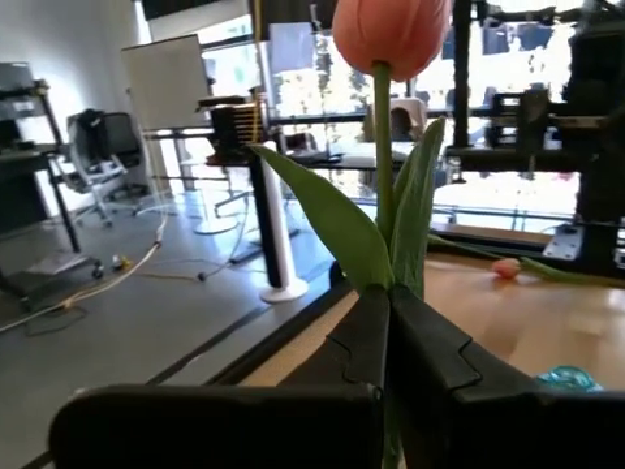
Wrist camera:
Prompt: From this vantage point, how far off is the surface at (x=117, y=175)?
Response: 4.59 metres.

Prompt: Is the surface at (x=61, y=319) nearer than 1 metre to the camera or not? (yes/no)
Response: No.

Prompt: The surface at (x=85, y=245) is it farther from camera than the surface at (x=443, y=369)? (yes/no)
Response: Yes.

